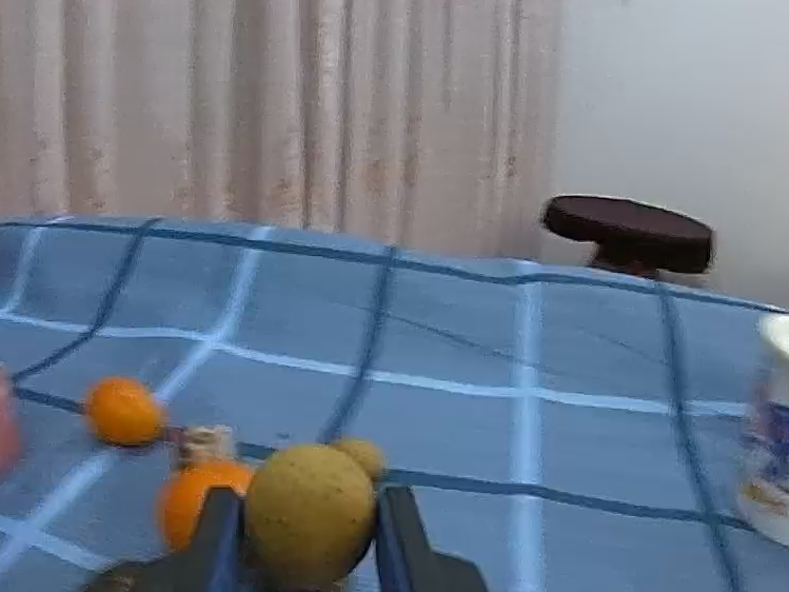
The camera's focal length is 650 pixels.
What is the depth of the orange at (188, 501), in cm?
26.3
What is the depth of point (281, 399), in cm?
38.2
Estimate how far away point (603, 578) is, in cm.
23.9
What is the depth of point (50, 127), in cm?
112.1
